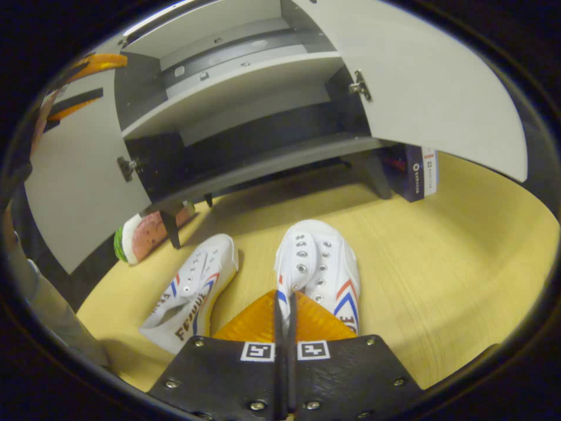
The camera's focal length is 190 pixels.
1. Let me know the depth of the surface at 407,325. Report lengths in inches. Just the number.
4.2
2. Is the camera more than 20 inches away from the surface at 168,212? True or false?
false
3. Which object lies further away from the lens, the surface at 204,333 or the surface at 373,159?
surface at 373,159
4. Along the optical axis, what's the offset from the surface at 290,305 to the surface at 255,219 (inches)? Just the number.
11.1
5. I want to know how far the surface at 204,333 is from the surface at 342,233. Report lengths in inches. Just the number.
9.2
6. From where this photo was taken, how far away is the surface at 342,233 (inches)? Just the number.
10.4
7. What is the Euclidean distance between the surface at 168,212 and the surface at 255,219 (inches)? Just the number.
7.4
